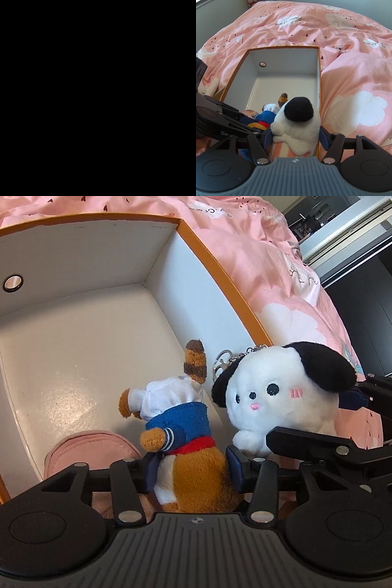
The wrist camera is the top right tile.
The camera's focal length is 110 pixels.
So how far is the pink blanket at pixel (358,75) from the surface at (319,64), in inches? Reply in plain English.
Between the pink blanket at pixel (358,75) and the surface at (319,64), the distance is 4.6 inches.
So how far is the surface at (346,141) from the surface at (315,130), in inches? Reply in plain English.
Between the surface at (346,141) and the surface at (315,130), the distance is 1.6 inches.
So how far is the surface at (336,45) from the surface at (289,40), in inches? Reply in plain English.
Between the surface at (336,45) and the surface at (289,40), the distance is 8.4 inches.
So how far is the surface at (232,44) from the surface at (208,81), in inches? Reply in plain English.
Between the surface at (232,44) and the surface at (208,81), the distance is 9.2 inches.
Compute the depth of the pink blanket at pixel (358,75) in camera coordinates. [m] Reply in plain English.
From the lens, the pink blanket at pixel (358,75) is about 0.264 metres away.
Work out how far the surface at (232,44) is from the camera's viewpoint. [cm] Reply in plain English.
The surface at (232,44) lies at roughly 48.2 centimetres from the camera.
